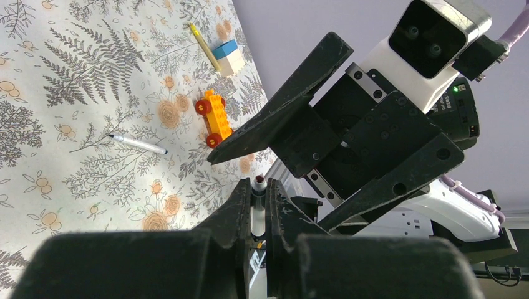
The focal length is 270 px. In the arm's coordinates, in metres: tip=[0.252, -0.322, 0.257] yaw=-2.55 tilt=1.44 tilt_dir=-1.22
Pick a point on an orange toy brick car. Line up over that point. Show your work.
Orange toy brick car: at (213, 117)
Where the gripper would land: (44, 220)
Offset right in the picture ≈ 0.195 m
Offset up in the picture ≈ 0.212 m
Picture right, in the arm's axes = (cos(yaw), sin(yaw)) = (cos(-2.55), sin(-2.55)) = (-0.830, -0.558)
Picture up, in the arm's axes = (-sin(yaw), cos(yaw)) = (0.558, -0.830)
Move = offset right · picture right + offset up · picture up = 0.195 · (-0.830, -0.558) + 0.212 · (0.558, -0.830) = (-0.044, -0.285) m
Target = tip + move = (0.252, -0.322) + (-0.044, -0.285) = (0.208, -0.607) m
Distance to move = √((-0.044)² + (-0.285)²) = 0.288 m
Lined up before the move (within 0.02 m)? 0.288 ≥ 0.02, so no
